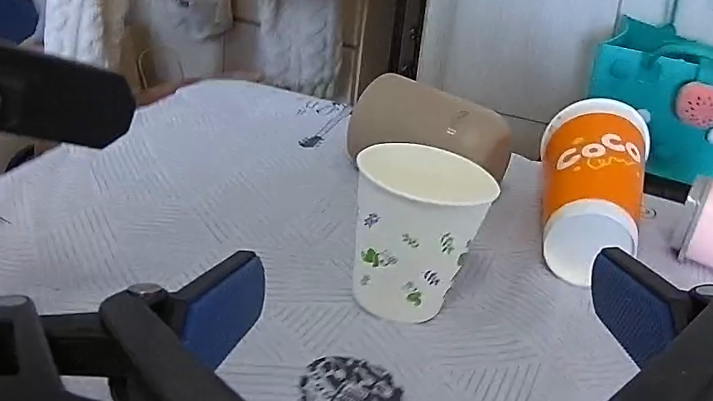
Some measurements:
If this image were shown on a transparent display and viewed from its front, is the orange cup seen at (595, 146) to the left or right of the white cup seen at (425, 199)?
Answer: Right
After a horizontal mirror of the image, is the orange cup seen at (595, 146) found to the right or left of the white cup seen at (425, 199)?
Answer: Left
